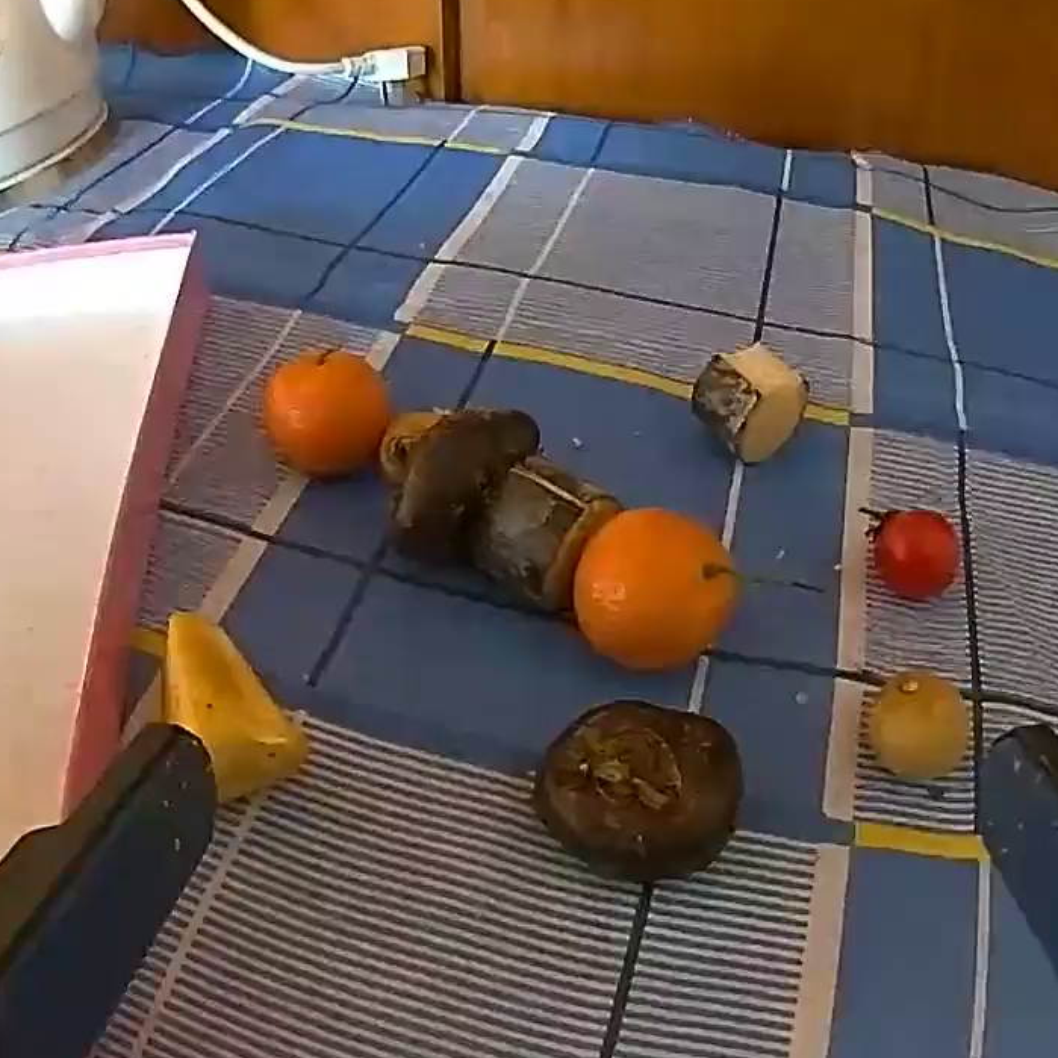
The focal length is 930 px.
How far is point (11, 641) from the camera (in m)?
0.221
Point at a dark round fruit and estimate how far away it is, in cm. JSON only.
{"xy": [642, 790], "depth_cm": 19.0}
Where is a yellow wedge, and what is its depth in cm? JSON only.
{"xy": [230, 707], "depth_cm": 19.1}
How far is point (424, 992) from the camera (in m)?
0.172
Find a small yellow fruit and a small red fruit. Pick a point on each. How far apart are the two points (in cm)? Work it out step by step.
Small yellow fruit: at (919, 722), depth ≈ 21.0 cm
Small red fruit: at (914, 553), depth ≈ 25.5 cm
Offset in the image plane ≈ 3.9 cm
Depth offset = 25.5 − 21.0 = 4.5 cm
Straight-line distance = √(offset in the image plane² + depth offset²) = √(3.9² + 4.5²) = 6.0 cm
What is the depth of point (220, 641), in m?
0.207
